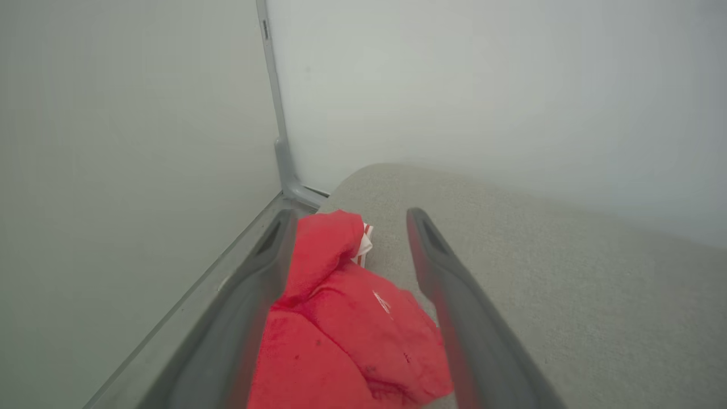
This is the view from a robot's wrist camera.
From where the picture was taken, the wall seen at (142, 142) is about 43 centimeters away.
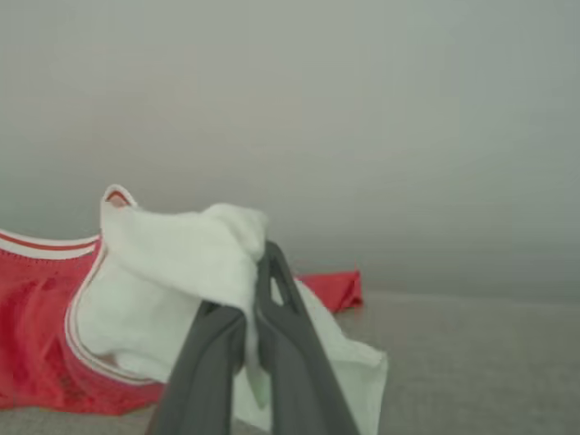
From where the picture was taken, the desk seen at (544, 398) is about 18 centimeters away.
